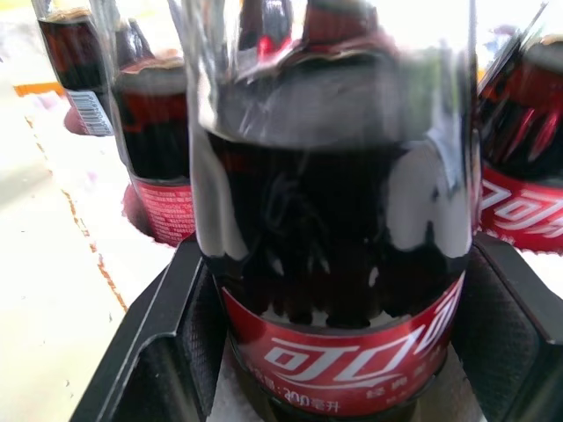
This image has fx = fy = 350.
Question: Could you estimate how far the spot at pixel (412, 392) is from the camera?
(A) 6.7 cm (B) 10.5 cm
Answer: (A) 6.7 cm

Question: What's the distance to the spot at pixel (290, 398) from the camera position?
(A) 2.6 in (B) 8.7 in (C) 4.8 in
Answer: (A) 2.6 in

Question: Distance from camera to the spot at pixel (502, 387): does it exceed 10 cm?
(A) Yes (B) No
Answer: (B) No

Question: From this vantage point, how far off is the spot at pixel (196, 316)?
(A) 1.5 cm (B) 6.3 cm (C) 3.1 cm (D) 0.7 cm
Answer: (B) 6.3 cm

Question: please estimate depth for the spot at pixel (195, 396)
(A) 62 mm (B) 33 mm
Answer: (A) 62 mm

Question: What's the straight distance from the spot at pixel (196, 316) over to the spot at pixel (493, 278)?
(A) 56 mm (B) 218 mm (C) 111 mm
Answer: (A) 56 mm

